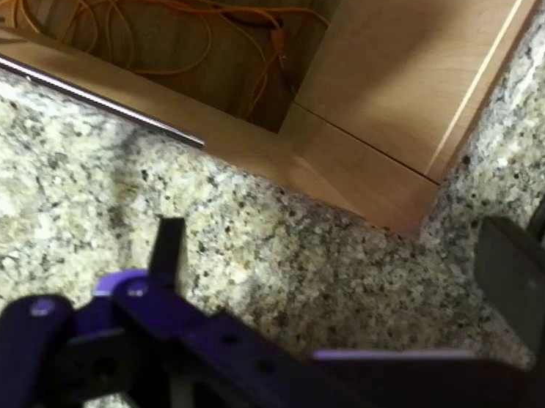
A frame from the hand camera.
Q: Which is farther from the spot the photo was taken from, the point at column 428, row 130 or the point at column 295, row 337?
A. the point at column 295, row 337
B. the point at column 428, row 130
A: B
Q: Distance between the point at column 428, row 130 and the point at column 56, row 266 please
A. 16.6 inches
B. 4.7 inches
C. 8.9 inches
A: A
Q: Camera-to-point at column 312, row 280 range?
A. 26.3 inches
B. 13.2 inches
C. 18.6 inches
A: C
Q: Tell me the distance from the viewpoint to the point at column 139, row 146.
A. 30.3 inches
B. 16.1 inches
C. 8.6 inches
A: B
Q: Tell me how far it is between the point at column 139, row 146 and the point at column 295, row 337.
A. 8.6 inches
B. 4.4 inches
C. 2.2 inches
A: A
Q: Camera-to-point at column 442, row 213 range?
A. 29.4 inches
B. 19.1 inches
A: B
